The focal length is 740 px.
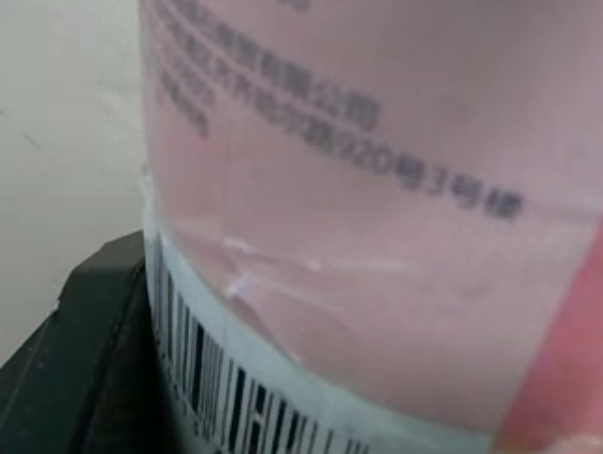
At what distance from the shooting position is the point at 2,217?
0.12m

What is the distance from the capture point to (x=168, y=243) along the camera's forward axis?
61mm

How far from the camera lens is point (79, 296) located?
0.07 meters

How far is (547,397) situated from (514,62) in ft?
0.08

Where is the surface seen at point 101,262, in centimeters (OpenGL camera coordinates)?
(-2.0, -0.4, -7.6)

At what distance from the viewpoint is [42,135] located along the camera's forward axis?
0.12 m

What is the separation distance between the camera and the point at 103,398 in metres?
0.06

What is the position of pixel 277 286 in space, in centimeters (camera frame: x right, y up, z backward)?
(-0.2, -0.4, -5.5)

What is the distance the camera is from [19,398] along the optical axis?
0.07 meters

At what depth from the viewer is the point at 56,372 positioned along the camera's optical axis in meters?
0.07

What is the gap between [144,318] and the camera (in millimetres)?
72

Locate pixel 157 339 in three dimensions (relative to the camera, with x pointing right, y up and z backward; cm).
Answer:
(-1.3, -1.0, -7.0)

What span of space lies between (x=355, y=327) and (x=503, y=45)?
22 mm

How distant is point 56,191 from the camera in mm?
122
